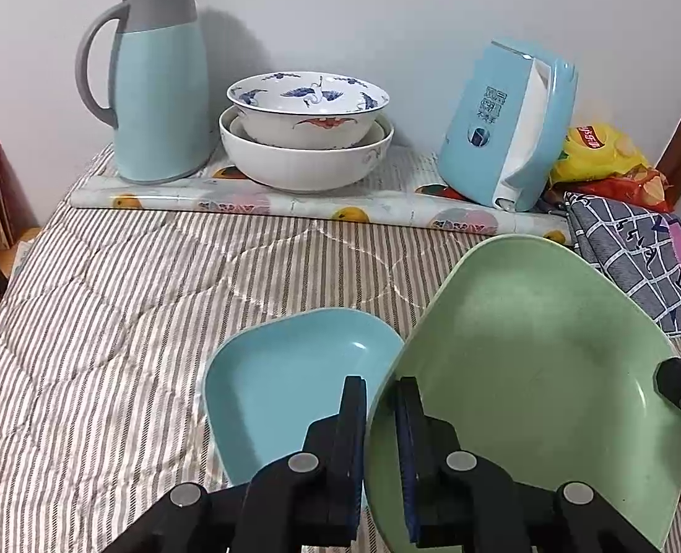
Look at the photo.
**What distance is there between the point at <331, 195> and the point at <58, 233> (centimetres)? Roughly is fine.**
32 centimetres

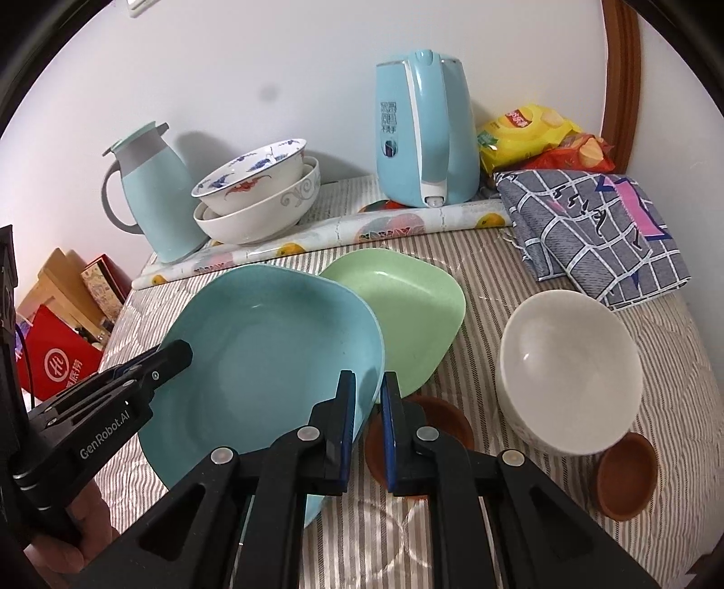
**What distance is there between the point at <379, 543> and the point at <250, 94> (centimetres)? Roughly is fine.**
58 centimetres

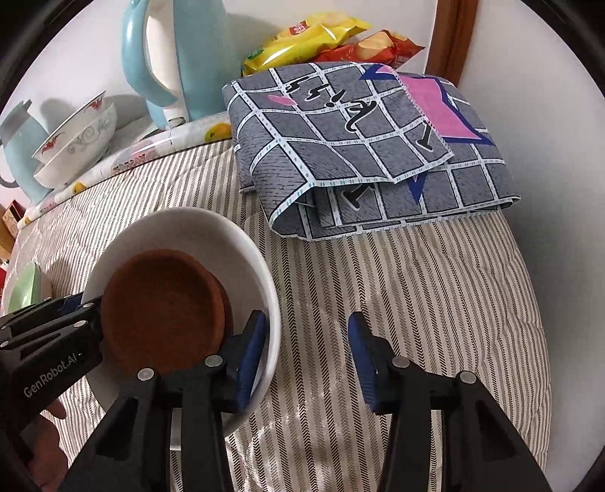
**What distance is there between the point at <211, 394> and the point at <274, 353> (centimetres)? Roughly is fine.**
3 centimetres

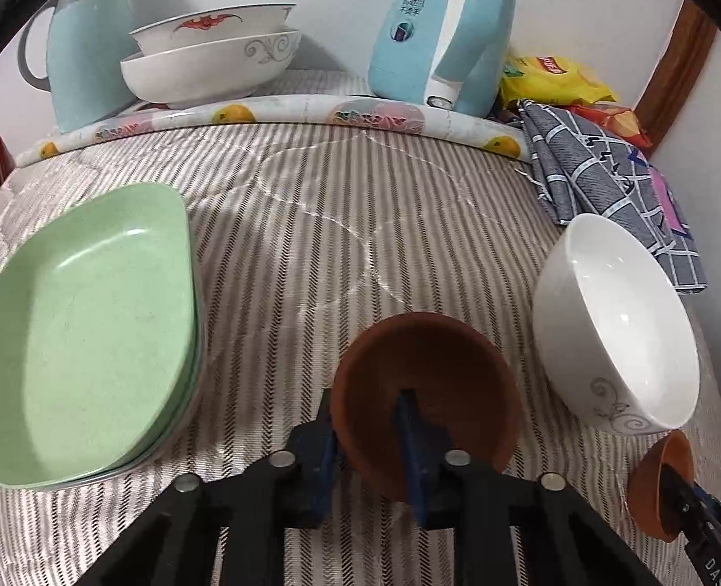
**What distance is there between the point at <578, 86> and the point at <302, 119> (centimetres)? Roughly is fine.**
34 centimetres

